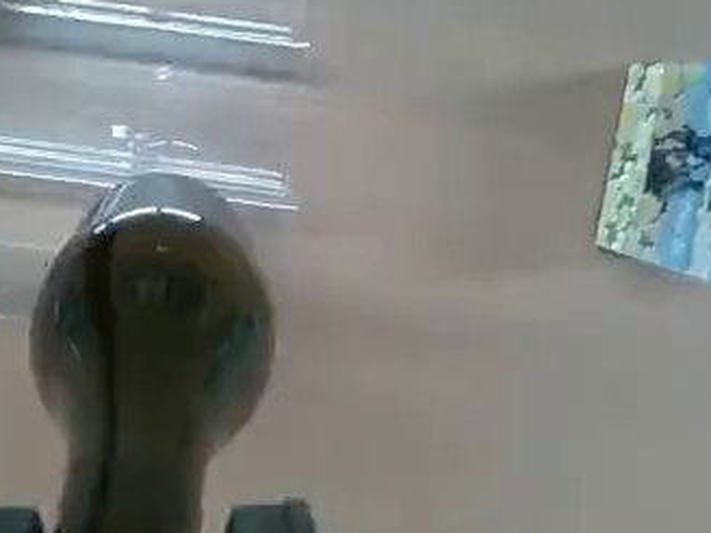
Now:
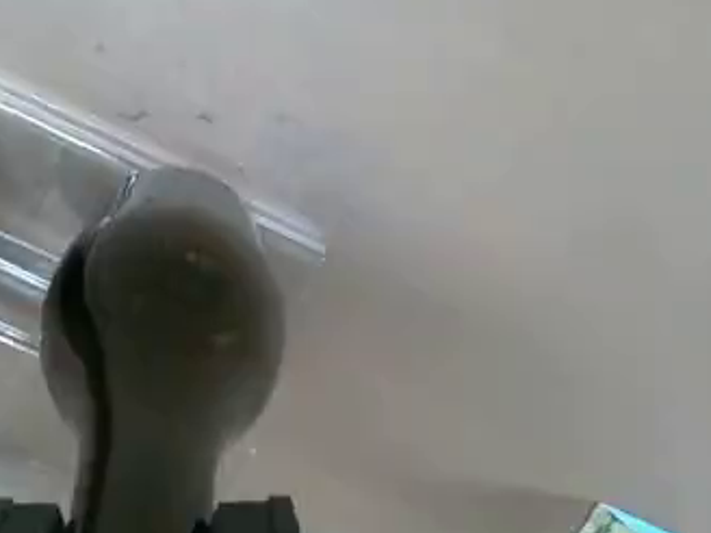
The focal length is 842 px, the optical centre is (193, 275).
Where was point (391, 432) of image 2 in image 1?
[430, 59]
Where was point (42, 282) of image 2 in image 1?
[103, 22]
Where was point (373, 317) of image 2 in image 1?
out of view
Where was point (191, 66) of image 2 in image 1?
out of view
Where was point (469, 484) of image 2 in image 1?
[513, 85]
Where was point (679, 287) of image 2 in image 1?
out of view
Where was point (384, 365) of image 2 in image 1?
[404, 0]
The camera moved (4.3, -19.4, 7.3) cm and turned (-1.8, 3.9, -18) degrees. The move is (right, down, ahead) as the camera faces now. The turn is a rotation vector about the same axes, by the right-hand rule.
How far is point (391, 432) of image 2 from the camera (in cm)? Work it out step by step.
Same point in image 1: (430, 59)
Lens distortion: small
With the camera's turn undone = (430, 59) rotated by (1.8, -3.9, 18) degrees = (430, 110)
Disparity in y = 110 - 432 = -322 px
Pixels from centre = 110 - 275 = -165 px
Depth = (focal length * move down - pixels from centre * move ahead) / disparity = (842 * (-19.4) - (-165) * 7.3) / (-322) = (-16334.8 - (-1204.5)) / (-322) = -15130.3 / (-322) = 47.0 cm
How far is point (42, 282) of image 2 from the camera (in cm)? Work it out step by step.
Same point in image 1: (103, 22)
Lens distortion: small
With the camera's turn undone = (103, 22) rotated by (1.8, -3.9, 18) degrees = (133, -33)
Disparity in y = -33 - 282 = -315 px
Pixels from centre = -33 - 275 = -308 px
Depth = (focal length * move down - pixels from centre * move ahead) / disparity = (842 * (-19.4) - (-308) * 7.3) / (-315) = (-16334.8 - (-2248.4)) / (-315) = -14086.4 / (-315) = 44.7 cm
